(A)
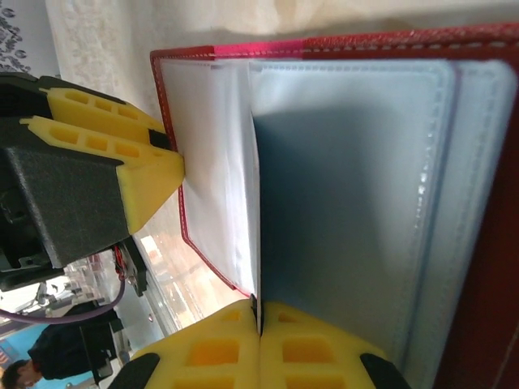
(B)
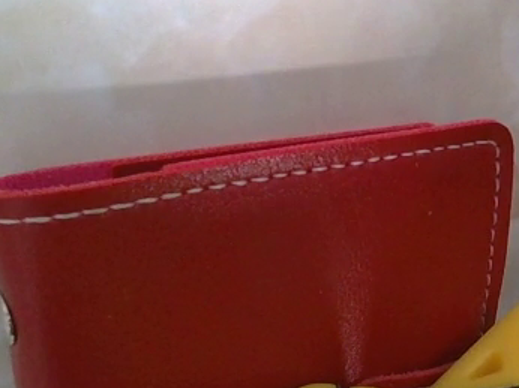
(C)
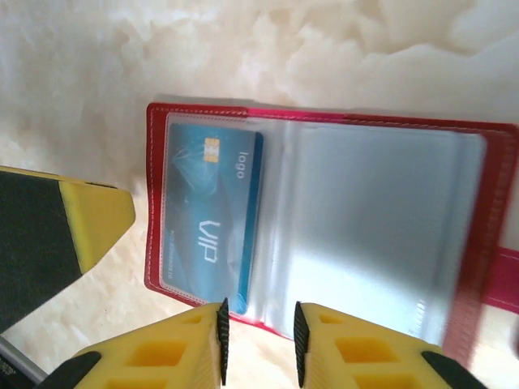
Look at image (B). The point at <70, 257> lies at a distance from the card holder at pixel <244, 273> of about 2 cm.
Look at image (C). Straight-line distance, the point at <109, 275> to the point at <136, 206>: 6 cm.
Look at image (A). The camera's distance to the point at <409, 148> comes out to 6 cm.
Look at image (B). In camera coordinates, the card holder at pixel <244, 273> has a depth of 8 cm.
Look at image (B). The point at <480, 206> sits 9 cm from the camera.
